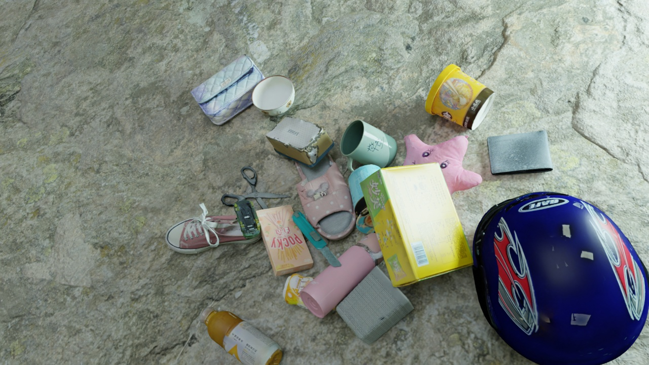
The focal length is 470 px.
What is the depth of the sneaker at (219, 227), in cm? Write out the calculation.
Opposite edges: (166, 243), (260, 225)
Actual span across the line of sight ≈ 21.7 cm
Span in the image = sqrt((260 - 166)^2 + (243 - 225)^2) = 96 px
Depth = focal length * actual span / span in the image = 470 * 21.7 / 96 = 106.2 cm
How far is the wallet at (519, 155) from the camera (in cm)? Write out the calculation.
Opposite edges: (489, 157), (549, 150)
Actual span across the line of sight ≈ 12.8 cm
Span in the image = sqrt((549 - 489)^2 + (157 - 150)^2) = 60 px
Depth = focal length * actual span / span in the image = 470 * 12.8 / 60 = 100.3 cm
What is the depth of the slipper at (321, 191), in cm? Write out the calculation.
Opposite edges: (319, 162), (341, 239)
Actual span across the line of sight ≈ 18.2 cm
Span in the image = sqrt((341 - 319)^2 + (239 - 162)^2) = 80 px
Depth = focal length * actual span / span in the image = 470 * 18.2 / 80 = 106.9 cm
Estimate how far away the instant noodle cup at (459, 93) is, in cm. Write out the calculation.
Opposite edges: (432, 84), (488, 112)
Actual span across the line of sight ≈ 13.7 cm
Span in the image = sqrt((488 - 432)^2 + (112 - 84)^2) = 63 px
Depth = focal length * actual span / span in the image = 470 * 13.7 / 63 = 102.2 cm
